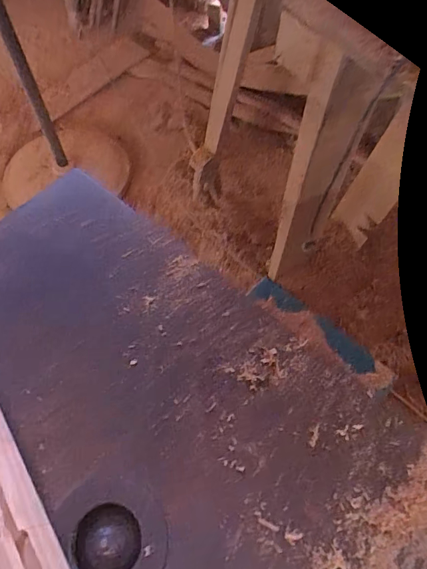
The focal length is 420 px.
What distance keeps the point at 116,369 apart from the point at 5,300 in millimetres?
137

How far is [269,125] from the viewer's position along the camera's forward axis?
5.152 ft

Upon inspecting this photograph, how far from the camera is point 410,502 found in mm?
331

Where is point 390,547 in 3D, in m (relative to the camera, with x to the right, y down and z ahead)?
(0.133, 0.198, 0.318)

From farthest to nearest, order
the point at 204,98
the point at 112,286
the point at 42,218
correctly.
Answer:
1. the point at 204,98
2. the point at 42,218
3. the point at 112,286

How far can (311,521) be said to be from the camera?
32.6 centimetres

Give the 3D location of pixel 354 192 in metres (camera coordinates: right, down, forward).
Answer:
(0.403, -0.264, 1.214)

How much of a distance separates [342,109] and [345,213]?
0.52m

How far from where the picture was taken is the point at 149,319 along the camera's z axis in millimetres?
408

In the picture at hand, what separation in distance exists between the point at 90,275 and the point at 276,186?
1133mm

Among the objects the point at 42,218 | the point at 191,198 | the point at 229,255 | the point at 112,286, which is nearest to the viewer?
the point at 112,286

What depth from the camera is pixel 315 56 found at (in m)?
0.66

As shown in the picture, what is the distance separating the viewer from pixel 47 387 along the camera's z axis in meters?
0.38

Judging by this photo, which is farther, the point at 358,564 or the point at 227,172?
the point at 227,172

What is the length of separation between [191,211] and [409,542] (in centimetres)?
119.4

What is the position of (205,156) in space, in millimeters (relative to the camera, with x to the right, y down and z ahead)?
(-26, -394, 1301)

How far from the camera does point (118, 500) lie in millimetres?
332

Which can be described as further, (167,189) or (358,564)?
(167,189)

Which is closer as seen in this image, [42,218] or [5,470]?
[5,470]

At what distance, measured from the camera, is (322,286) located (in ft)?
4.03

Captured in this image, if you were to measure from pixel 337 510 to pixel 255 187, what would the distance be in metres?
1.28

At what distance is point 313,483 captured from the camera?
13.36 inches

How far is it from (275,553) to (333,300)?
0.99 meters
